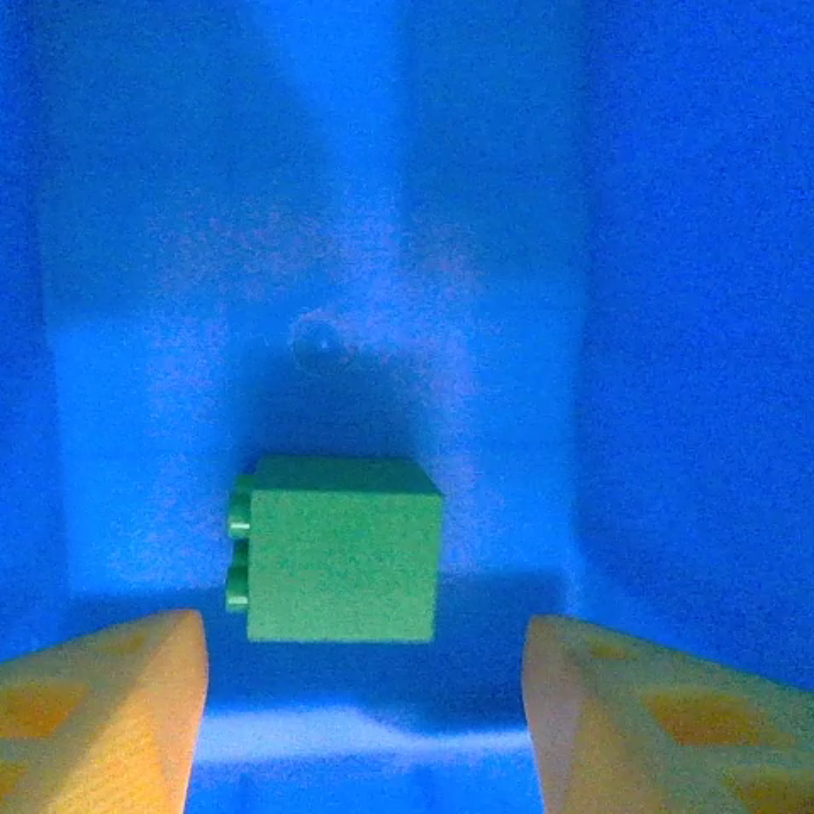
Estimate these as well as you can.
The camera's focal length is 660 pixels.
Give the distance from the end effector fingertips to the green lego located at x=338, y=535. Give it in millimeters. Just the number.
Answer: 36
